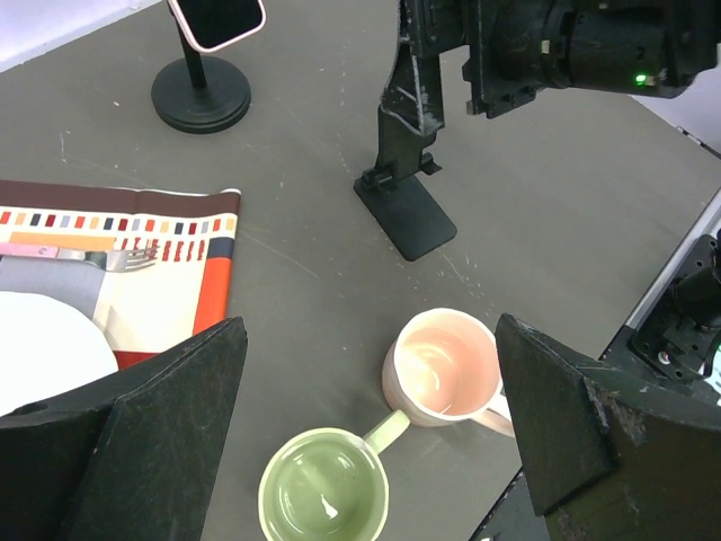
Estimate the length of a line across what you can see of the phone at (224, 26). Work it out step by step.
Physical size ≈ 7.2 cm
Opposite edges: (179, 26), (261, 26)
Size in the image = 261 - 179 = 82 px
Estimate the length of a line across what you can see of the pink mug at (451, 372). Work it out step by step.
Physical size ≈ 8.9 cm
Opposite edges: (446, 424), (459, 311)
Size in the image = √((459 - 446)² + (424 - 311)²) = 114 px
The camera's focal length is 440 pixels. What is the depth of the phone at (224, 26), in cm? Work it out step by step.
Depth = focal length · physical size / size in the image = 440 · 7.2 / 82 = 38.6 cm
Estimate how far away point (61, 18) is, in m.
0.543
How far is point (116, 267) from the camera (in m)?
0.425
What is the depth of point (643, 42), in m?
0.211
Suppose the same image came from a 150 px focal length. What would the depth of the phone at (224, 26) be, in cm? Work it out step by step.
Depth = focal length · physical size / size in the image = 150 · 7.2 / 82 = 13.2 cm
